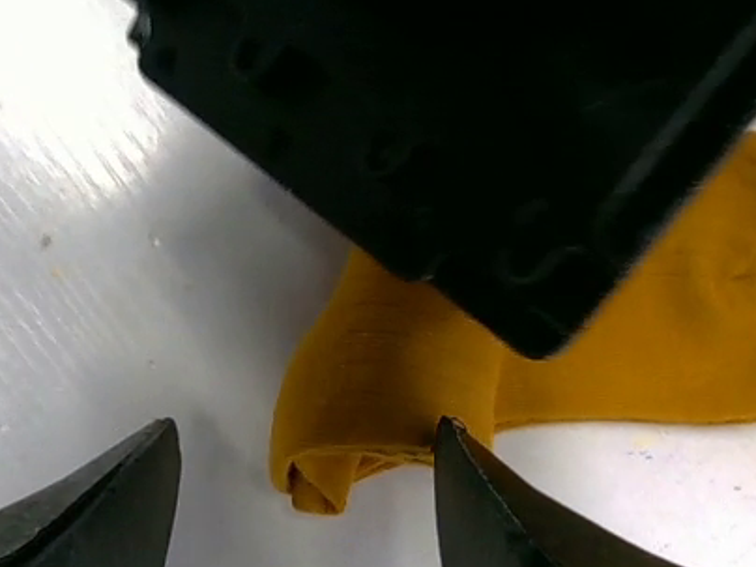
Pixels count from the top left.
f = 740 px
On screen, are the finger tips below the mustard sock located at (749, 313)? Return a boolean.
True.
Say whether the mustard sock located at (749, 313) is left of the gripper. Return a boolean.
False
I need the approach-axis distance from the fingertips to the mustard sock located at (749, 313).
0.061 meters or so.
